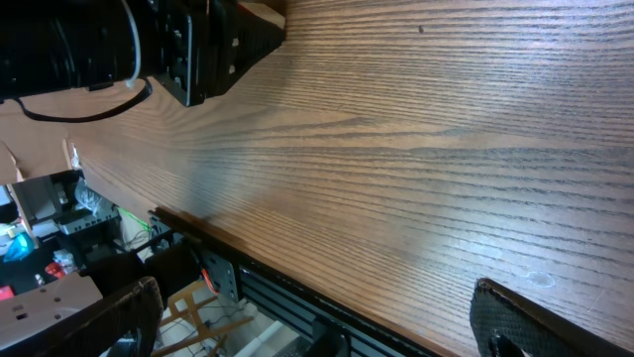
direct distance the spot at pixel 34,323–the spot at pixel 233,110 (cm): 28
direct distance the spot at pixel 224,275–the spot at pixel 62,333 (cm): 40
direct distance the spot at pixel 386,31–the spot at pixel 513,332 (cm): 20
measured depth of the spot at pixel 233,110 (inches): 14
